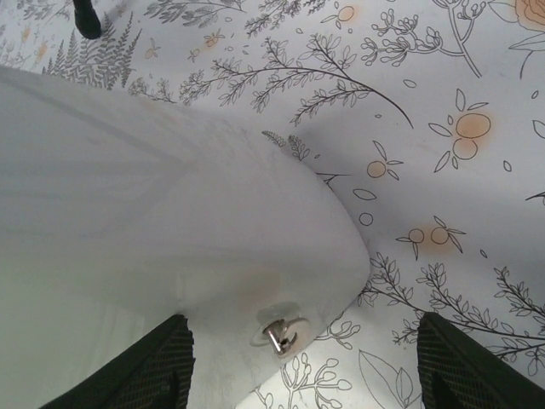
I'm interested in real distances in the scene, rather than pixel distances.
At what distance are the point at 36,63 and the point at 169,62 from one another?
21.0 cm

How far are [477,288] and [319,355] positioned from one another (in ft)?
0.229

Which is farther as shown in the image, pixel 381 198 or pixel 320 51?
pixel 320 51

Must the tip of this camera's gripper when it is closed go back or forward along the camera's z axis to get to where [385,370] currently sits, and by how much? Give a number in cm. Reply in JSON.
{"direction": "forward", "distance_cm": 4.4}

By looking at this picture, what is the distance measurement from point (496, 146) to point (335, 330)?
98 mm

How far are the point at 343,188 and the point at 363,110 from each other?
39 millimetres

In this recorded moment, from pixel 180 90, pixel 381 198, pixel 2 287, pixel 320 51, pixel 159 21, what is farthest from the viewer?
pixel 159 21

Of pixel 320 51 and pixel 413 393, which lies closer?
pixel 413 393

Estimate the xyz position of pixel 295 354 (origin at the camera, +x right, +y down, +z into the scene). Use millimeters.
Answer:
(10, 65, 158)

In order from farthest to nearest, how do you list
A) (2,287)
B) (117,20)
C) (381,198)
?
(117,20) > (381,198) > (2,287)

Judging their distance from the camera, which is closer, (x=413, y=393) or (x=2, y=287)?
(x=2, y=287)

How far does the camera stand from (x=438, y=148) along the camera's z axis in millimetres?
147

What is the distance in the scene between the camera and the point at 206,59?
24.3 centimetres

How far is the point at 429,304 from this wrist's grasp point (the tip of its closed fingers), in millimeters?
65

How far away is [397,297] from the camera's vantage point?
0.467ft

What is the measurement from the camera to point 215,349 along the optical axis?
12.8 centimetres

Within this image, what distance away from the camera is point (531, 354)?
0.374ft

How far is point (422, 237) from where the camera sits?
0.467 feet

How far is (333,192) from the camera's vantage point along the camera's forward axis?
0.169 meters

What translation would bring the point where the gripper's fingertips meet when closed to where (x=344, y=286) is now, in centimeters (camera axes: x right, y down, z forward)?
(1.9, -0.2, 4.8)

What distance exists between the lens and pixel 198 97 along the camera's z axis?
0.238 m

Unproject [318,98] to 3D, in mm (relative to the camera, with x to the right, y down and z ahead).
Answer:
(24, -54, 186)

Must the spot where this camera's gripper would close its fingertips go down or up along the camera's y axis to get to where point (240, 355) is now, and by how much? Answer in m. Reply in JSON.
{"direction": "down", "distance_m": 0.023}

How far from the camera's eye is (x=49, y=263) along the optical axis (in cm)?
7.6

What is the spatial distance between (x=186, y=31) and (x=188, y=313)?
0.721ft

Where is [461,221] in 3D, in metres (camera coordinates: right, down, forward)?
(0.073, 0.006, 0.135)

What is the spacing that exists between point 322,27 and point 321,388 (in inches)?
7.02
